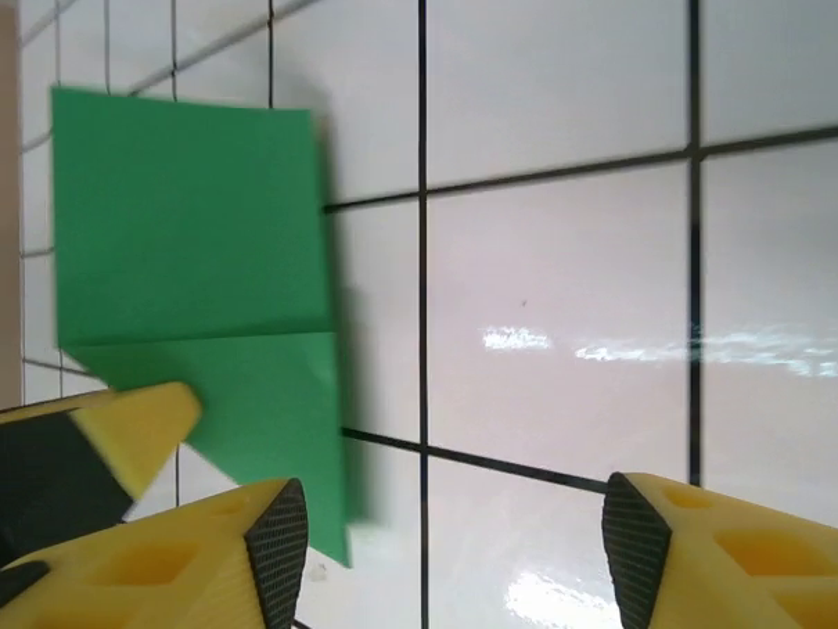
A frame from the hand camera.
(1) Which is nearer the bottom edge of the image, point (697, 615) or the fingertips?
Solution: point (697, 615)
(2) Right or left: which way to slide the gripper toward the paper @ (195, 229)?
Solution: left
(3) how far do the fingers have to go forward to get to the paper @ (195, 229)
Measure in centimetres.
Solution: 14.4
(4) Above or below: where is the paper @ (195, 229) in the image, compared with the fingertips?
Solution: above
